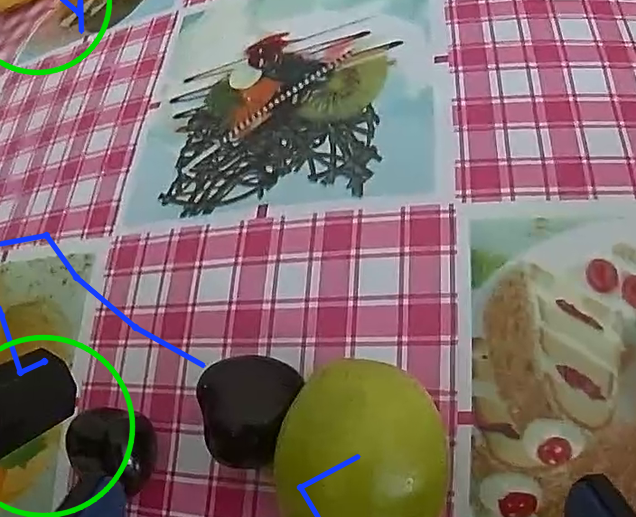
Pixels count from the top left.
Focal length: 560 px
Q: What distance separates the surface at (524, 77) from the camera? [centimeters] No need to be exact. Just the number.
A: 17
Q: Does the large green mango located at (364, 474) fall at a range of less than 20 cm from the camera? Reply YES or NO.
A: YES.
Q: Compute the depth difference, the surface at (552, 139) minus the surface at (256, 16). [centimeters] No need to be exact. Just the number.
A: -7
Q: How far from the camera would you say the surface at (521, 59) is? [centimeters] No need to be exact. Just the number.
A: 18
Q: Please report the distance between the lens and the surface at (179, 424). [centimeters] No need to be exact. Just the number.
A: 16
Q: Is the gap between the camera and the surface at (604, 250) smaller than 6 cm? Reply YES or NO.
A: NO.
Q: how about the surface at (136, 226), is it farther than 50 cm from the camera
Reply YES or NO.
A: NO.
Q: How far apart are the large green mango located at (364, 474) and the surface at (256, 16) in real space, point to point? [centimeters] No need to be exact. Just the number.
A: 20
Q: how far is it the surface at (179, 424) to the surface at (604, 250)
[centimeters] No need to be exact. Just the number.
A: 13
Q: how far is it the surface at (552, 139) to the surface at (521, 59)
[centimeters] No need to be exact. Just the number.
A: 4
